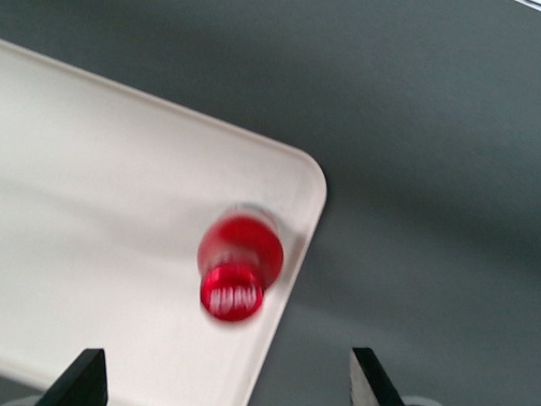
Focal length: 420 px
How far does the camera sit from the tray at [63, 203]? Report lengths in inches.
roughly 13 inches

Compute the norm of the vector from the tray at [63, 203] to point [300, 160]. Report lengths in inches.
roughly 8 inches

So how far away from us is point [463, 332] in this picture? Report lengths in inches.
roughly 14 inches

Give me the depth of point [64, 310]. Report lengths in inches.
roughly 14 inches

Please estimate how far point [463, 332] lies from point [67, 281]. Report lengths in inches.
roughly 14 inches

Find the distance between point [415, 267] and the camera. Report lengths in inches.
roughly 14 inches

